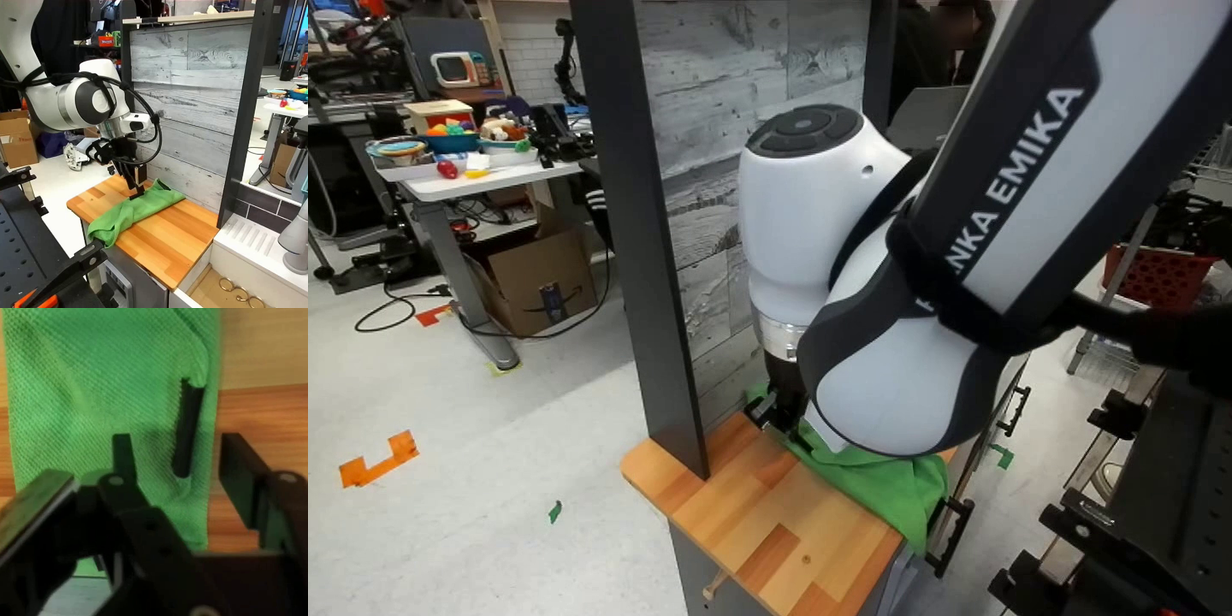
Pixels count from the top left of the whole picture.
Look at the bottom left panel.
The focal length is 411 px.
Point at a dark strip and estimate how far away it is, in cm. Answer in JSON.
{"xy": [187, 429], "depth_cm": 19.2}
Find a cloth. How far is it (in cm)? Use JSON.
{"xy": [87, 342], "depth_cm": 18.2}
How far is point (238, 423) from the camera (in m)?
0.21
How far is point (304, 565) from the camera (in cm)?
8.2
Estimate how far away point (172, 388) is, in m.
0.19
